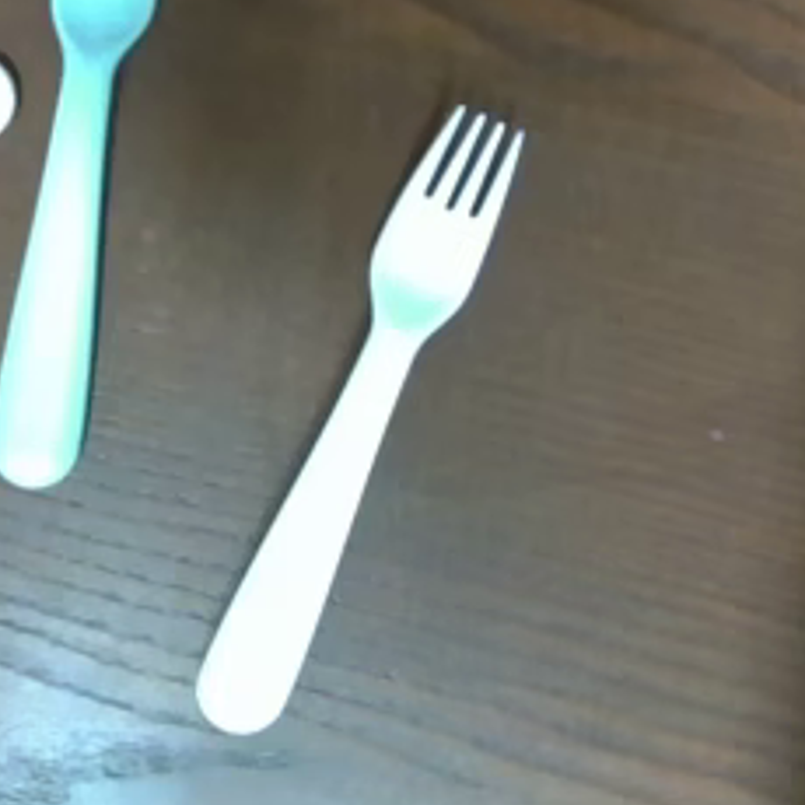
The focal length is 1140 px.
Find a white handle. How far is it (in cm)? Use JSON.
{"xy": [267, 631], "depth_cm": 28.0}
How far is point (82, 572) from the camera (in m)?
0.280
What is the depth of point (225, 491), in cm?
28.2
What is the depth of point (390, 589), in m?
0.283
